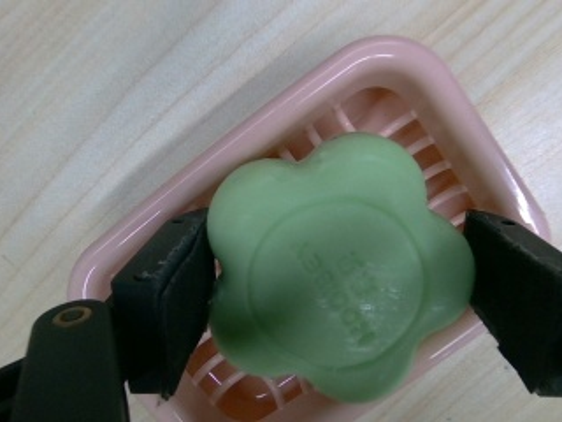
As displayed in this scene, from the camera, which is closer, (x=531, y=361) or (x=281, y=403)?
(x=531, y=361)

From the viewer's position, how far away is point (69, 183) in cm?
13.6

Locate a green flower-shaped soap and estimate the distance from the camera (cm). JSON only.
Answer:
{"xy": [339, 278], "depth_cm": 7.0}

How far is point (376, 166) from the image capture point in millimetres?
70

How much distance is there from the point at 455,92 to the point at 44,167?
5.28 inches

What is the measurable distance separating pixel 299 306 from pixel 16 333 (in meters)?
0.128

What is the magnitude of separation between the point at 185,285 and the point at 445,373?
115mm

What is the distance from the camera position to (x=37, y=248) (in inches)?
5.53

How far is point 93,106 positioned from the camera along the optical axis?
0.429 ft

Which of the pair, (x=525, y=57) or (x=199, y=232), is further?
(x=525, y=57)

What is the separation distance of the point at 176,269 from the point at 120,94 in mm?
83

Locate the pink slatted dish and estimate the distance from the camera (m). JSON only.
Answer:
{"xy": [141, 225], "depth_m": 0.106}

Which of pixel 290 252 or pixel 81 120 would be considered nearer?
pixel 290 252

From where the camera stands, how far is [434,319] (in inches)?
2.83

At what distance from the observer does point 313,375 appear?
0.247ft

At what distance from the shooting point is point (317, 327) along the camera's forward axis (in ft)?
0.238

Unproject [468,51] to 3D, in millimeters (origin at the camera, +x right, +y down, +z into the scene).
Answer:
(62, -53, 122)

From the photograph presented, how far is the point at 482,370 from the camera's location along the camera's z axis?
0.140 m

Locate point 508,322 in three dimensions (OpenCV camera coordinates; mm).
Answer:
(47, 23, 76)
